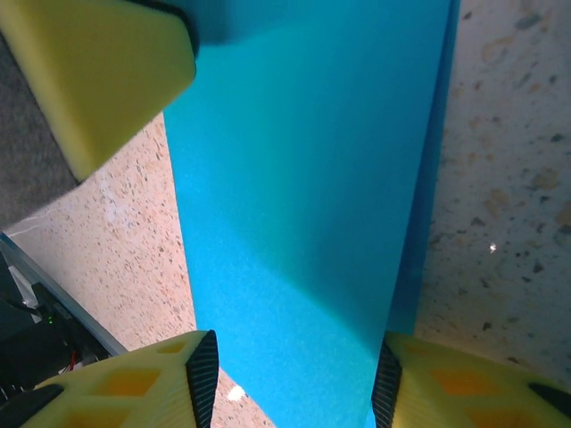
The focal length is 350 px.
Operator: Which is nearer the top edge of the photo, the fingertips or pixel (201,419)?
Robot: the fingertips
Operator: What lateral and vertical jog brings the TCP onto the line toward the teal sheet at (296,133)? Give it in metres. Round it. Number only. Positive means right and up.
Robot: 0.00, 0.05
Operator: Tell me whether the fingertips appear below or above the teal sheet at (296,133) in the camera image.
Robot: below
